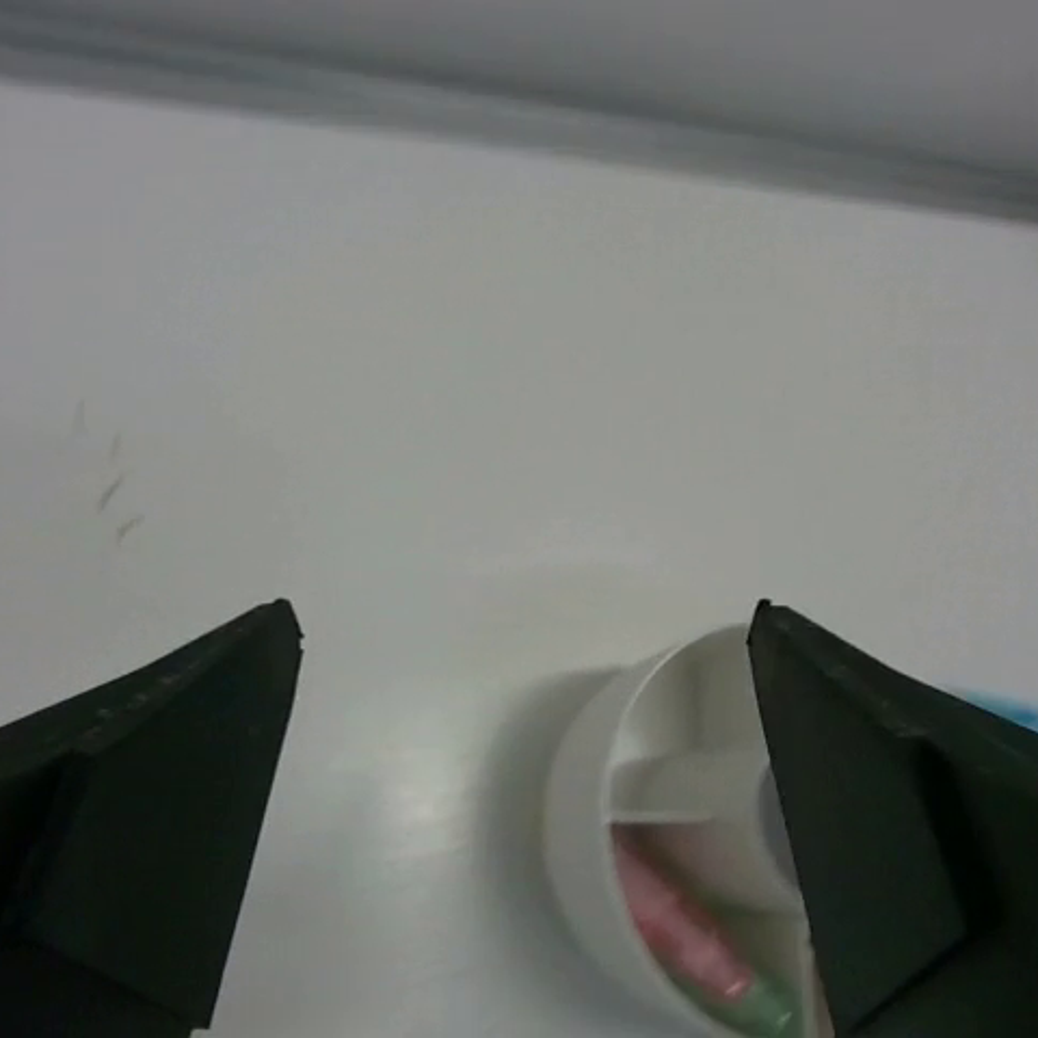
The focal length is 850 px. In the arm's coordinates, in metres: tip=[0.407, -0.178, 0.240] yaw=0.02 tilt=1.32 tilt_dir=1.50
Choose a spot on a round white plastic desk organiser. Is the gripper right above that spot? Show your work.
Round white plastic desk organiser: at (664, 755)
Going straight down, the gripper lands at: (352, 790)
Error right in the picture ≈ 0.128 m
Error up in the picture ≈ 0.016 m
Picture right, in the arm's axes = (cos(yaw), sin(yaw)) = (cos(0.02), sin(0.02)) = (1.000, 0.020)
Picture up, in the arm's axes = (-sin(yaw), cos(yaw)) = (-0.020, 1.000)
Move = error right × picture right + error up × picture up = 0.128 × (1.000, 0.020) + 0.016 × (-0.020, 1.000) = (0.128, 0.019) m
Goal = tip + move = (0.407, -0.178) + (0.128, 0.019) = (0.535, -0.159) m
Length of the move = √(0.128² + 0.019²) = 0.129 m
Lined up (within 0.02 m)? 0.129 ≥ 0.02, so no
